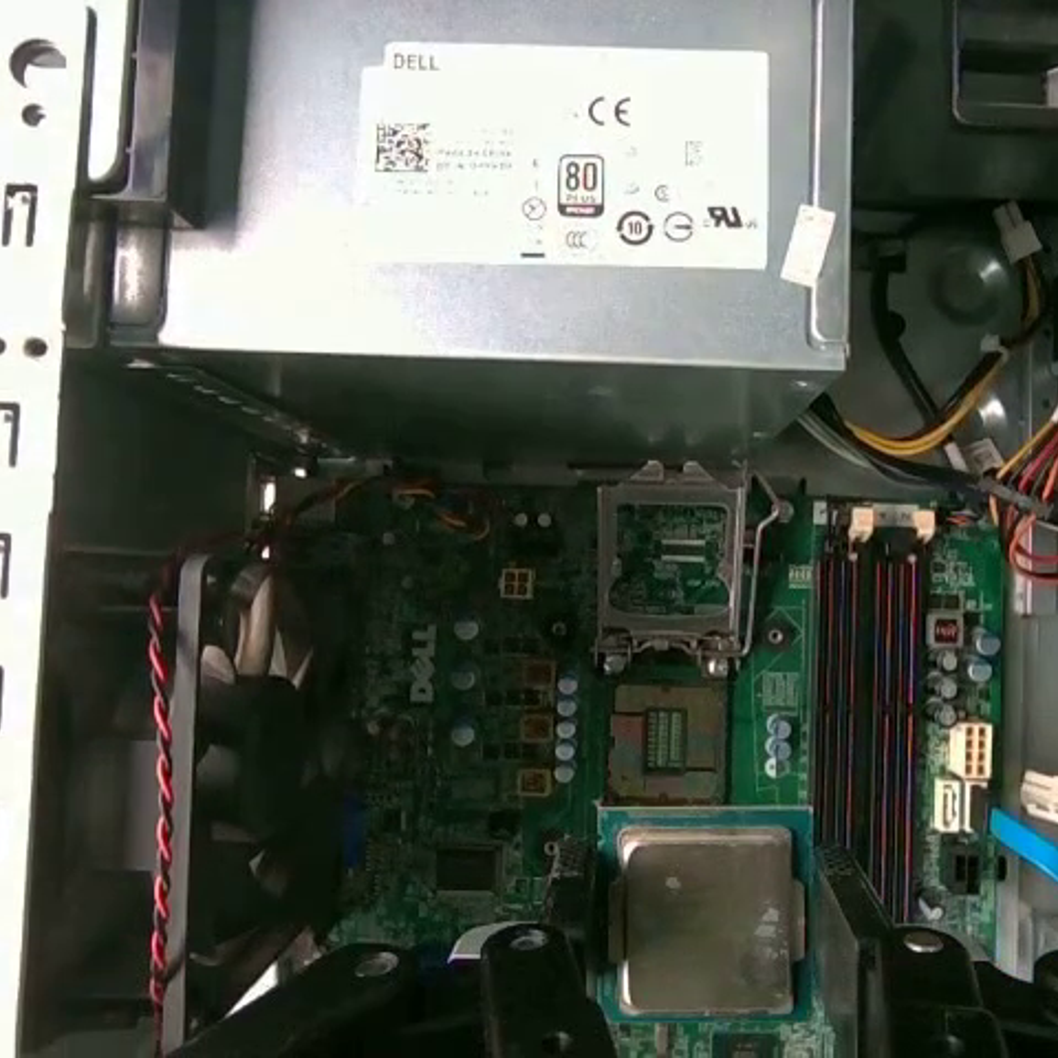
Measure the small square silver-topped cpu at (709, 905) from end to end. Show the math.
True size ≈ 3.2 cm
Opposite edges: (709, 827), (709, 1017)
Size in the image = 1017 - 827 = 190 px
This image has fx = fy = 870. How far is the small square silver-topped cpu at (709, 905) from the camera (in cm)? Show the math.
Distance from the camera = focal length * true size / size in the image = 870 * 3.2 / 190 = 14.7 cm
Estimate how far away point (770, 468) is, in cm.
31.5
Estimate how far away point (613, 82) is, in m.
0.165
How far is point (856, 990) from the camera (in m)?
0.111
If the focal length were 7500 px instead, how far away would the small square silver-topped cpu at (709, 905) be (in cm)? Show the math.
Distance from the camera = focal length * true size / size in the image = 7500 * 3.2 / 190 = 126.3 cm
